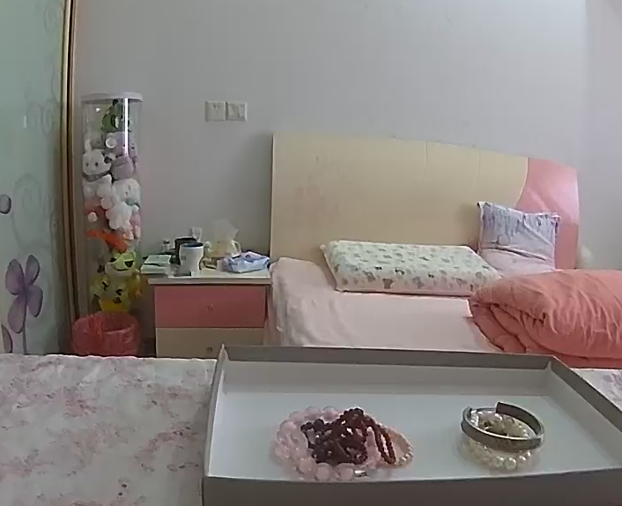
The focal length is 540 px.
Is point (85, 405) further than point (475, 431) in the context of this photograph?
Yes

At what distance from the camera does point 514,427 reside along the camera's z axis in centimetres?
40.2

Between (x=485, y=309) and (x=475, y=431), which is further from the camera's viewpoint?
(x=485, y=309)

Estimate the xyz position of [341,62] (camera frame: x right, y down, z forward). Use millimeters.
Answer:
(144, -861, 2325)

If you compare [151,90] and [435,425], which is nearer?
[435,425]

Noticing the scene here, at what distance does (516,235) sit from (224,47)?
4.977 ft

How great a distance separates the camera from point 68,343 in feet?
7.23

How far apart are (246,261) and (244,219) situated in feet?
0.89

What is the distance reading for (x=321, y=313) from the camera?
5.615 ft

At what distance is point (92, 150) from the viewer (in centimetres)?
204.6

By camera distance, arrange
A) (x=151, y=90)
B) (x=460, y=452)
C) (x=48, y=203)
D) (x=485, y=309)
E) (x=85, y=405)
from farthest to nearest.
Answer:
1. (x=151, y=90)
2. (x=48, y=203)
3. (x=485, y=309)
4. (x=85, y=405)
5. (x=460, y=452)

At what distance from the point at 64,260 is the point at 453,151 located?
5.866 feet

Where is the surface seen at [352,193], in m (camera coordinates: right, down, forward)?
(0.182, -0.261, 2.348)

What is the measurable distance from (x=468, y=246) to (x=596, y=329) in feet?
3.97

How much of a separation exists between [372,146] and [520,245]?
0.79 m

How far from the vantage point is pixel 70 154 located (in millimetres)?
2215

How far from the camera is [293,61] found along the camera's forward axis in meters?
2.30

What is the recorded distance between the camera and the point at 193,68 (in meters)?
2.25

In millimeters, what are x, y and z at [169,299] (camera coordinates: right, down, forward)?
(-543, 170, 2036)

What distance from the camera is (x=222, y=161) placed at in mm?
2333

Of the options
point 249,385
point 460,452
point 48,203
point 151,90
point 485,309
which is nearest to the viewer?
point 460,452

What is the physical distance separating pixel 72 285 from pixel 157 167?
0.65m

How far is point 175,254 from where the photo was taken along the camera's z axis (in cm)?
220.0
